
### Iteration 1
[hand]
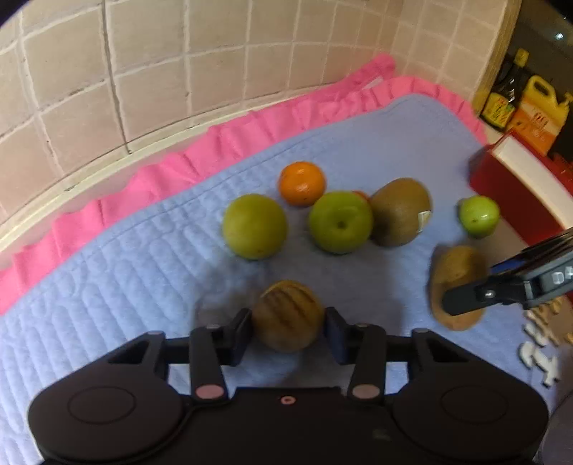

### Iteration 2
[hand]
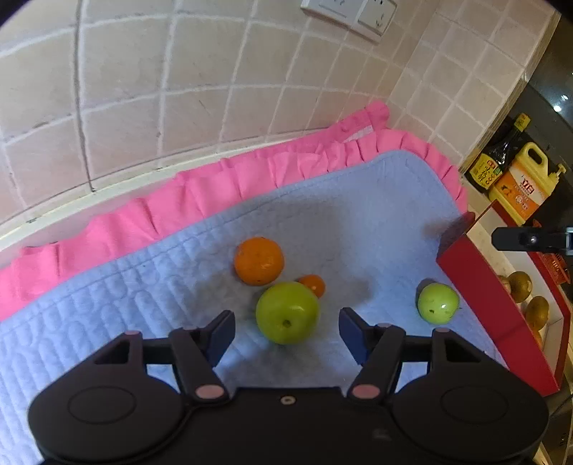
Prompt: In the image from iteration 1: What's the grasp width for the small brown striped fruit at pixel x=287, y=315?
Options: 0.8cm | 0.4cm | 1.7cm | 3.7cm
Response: 3.7cm

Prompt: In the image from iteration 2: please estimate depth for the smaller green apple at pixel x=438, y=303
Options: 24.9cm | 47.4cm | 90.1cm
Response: 24.9cm

